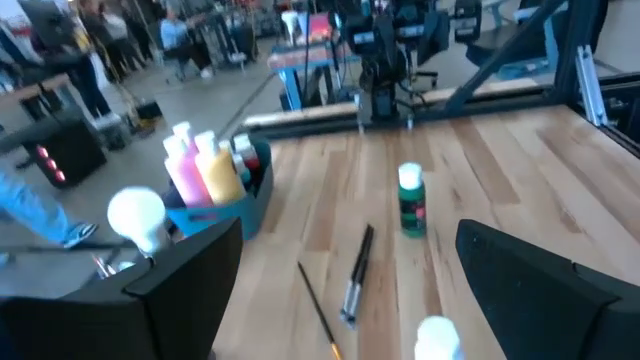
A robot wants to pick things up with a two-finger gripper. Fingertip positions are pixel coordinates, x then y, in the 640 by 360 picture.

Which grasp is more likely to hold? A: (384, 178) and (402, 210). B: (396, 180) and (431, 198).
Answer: B

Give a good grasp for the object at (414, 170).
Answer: [[390, 191], [433, 188]]

